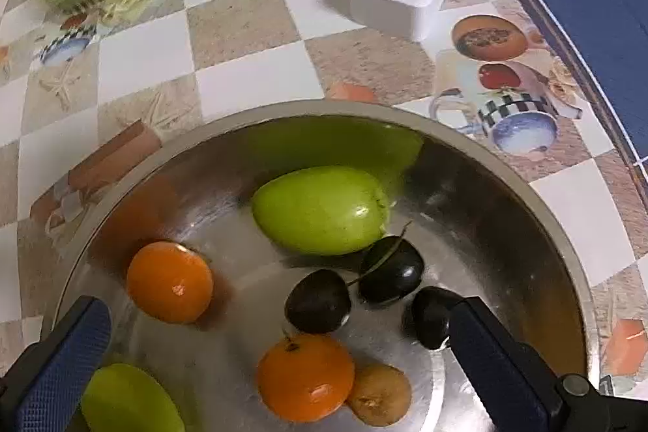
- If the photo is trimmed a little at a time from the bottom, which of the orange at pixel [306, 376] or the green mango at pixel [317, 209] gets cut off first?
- The orange
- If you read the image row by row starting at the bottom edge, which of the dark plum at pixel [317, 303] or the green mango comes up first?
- The dark plum
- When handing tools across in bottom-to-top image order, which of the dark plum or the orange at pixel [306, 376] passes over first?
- The orange
